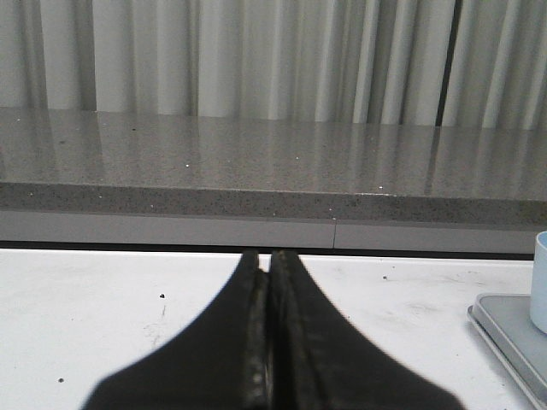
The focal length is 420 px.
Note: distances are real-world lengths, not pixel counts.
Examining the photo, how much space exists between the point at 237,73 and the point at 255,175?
0.48 meters

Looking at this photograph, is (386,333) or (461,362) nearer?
(461,362)

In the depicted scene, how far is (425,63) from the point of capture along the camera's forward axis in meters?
1.02

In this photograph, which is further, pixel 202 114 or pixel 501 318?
pixel 202 114

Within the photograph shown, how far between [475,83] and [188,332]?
1171mm

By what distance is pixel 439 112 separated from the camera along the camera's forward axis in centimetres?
109.5

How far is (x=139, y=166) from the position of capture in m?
0.65

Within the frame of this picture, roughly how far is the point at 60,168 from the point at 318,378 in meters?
0.64

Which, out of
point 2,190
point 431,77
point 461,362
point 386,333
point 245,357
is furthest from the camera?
point 431,77

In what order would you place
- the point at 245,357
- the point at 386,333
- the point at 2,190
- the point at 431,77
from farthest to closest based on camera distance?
the point at 431,77, the point at 2,190, the point at 386,333, the point at 245,357

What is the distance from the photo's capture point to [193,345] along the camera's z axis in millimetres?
71

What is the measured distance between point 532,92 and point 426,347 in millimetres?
973

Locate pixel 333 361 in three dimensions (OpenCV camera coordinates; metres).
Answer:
(0.009, 0.028, 0.067)

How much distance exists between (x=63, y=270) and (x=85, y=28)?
73.0 cm

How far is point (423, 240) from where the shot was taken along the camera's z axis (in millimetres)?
607

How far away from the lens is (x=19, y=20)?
1.01 m

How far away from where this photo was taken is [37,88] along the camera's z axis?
1.07m

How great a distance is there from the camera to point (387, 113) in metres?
1.05

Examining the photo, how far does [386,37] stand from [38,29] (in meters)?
0.84

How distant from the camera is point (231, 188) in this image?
57.3cm

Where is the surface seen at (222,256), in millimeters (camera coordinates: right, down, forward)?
(-72, 99, 586)

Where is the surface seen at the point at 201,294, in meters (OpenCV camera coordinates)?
(-0.086, 0.127, 0.493)

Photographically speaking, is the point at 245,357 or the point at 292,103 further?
the point at 292,103
